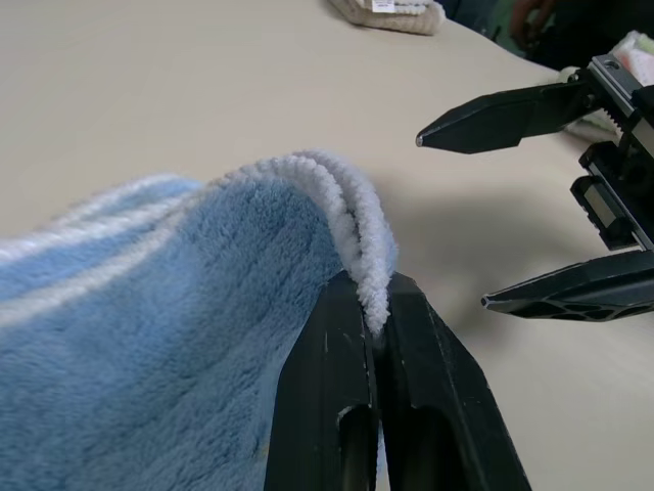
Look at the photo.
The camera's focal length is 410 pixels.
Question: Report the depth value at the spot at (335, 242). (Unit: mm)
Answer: approximately 89 mm

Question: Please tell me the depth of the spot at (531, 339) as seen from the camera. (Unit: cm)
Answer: approximately 17.9 cm

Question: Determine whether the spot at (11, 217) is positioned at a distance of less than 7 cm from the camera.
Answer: no

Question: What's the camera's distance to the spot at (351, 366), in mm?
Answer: approximately 62 mm

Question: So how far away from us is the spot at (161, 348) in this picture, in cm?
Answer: approximately 10.9 cm

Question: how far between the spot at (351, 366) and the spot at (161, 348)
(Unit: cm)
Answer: approximately 6.8 cm

